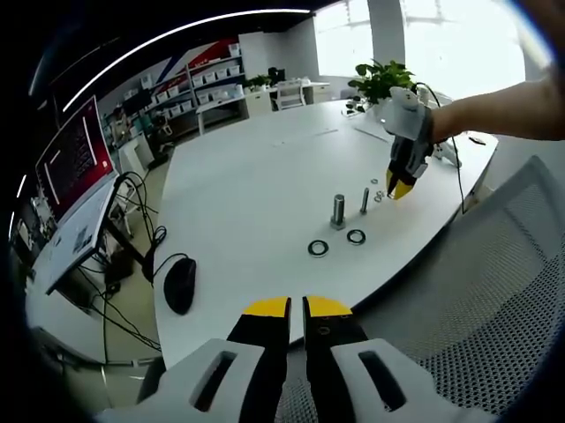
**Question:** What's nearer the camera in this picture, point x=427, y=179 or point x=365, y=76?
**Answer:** point x=427, y=179

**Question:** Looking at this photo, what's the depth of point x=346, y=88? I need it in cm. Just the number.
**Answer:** 308.4

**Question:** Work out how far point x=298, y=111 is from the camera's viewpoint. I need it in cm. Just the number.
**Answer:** 107.4

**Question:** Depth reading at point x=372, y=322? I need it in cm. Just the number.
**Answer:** 22.5

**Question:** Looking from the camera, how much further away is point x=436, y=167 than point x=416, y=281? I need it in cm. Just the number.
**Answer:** 21.8

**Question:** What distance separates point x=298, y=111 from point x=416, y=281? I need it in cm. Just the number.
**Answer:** 114.2

